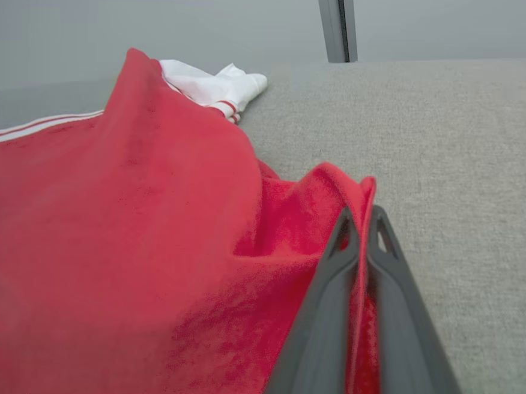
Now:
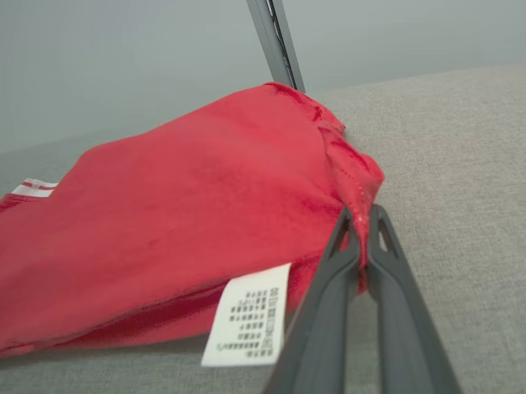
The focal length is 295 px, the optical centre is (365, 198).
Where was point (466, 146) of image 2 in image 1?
out of view
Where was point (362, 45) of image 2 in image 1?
[431, 14]
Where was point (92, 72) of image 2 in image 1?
[133, 8]
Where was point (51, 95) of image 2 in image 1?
[89, 28]
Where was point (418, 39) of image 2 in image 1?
[495, 15]
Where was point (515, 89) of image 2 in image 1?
out of view
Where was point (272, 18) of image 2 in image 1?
out of view
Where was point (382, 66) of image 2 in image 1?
[448, 41]
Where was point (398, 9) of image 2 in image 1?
out of view
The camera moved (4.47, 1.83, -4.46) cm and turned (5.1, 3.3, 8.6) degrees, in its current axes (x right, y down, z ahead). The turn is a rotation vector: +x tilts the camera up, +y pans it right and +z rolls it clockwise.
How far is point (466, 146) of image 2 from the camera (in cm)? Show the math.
Match in image 1: out of view, so can't triangulate
Depth ≈ 23.7 cm
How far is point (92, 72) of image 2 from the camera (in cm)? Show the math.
Match in image 1: (133, 8)
Lens distortion: too large to triangulate
Depth ≈ 60.7 cm
